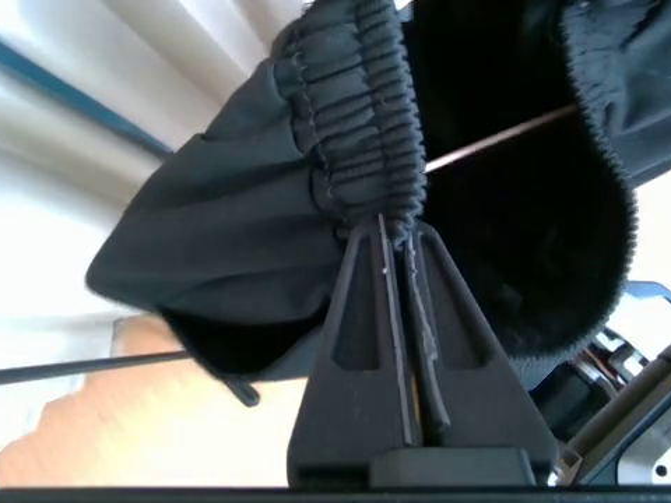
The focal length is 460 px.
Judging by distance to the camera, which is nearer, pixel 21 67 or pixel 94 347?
pixel 21 67

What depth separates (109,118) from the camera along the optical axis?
2.526ft

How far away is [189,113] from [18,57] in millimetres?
328

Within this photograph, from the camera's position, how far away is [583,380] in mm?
895

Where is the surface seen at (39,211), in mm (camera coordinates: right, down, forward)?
(-512, -69, 814)

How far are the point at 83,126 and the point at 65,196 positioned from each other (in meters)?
0.186

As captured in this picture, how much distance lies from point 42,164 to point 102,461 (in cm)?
100.7

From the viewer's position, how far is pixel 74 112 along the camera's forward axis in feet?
2.277

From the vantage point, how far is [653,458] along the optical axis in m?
0.308

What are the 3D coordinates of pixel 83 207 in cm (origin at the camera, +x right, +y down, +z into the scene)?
(-48.2, -8.4, 89.5)

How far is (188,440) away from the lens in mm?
1333

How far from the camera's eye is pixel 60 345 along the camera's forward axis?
1.195m

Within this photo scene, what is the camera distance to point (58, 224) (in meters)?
0.860

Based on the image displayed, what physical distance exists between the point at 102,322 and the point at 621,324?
1.312 metres

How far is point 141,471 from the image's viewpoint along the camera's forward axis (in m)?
1.351

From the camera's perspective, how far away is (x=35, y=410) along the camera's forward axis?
4.679 feet

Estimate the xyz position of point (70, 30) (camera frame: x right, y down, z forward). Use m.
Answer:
(-0.334, -0.280, 0.589)

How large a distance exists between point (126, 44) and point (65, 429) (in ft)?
4.069

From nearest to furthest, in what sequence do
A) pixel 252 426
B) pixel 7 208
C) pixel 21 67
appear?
pixel 21 67 < pixel 7 208 < pixel 252 426

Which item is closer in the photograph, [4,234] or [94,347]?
[4,234]

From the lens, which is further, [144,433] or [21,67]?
[144,433]

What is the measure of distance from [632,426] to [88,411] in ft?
4.930

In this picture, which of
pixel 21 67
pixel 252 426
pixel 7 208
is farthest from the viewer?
pixel 252 426
